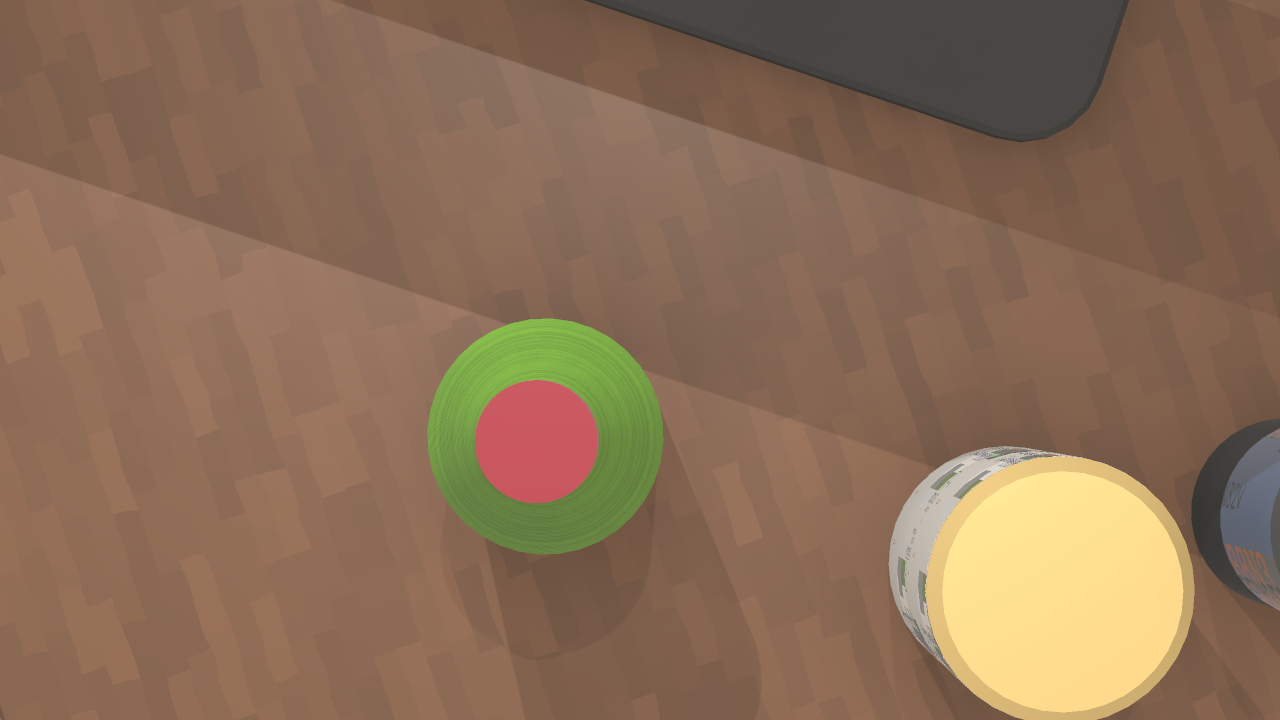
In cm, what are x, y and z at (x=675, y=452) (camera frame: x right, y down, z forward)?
(1.1, 2.9, 78.3)

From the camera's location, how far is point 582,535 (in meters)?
0.646

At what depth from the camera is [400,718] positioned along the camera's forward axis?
30.79 inches

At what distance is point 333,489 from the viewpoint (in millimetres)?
783

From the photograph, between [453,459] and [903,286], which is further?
[903,286]

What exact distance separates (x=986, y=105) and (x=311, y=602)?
26.6 centimetres

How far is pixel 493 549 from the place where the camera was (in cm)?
78.3

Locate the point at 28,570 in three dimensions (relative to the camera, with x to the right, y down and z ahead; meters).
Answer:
(-0.195, 0.067, 0.783)

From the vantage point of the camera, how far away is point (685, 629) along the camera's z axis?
78.2 cm

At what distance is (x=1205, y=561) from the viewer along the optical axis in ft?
2.565

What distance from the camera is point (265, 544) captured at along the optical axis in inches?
30.81

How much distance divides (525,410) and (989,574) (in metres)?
0.152

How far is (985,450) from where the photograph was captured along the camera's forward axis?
30.11 inches

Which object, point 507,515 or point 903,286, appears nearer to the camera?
point 507,515

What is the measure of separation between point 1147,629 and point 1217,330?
5.74 inches

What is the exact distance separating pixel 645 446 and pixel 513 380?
0.141 ft

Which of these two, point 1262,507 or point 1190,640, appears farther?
point 1190,640

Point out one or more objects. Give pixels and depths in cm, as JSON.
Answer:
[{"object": "bottle", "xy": [545, 436], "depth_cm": 59.7}]
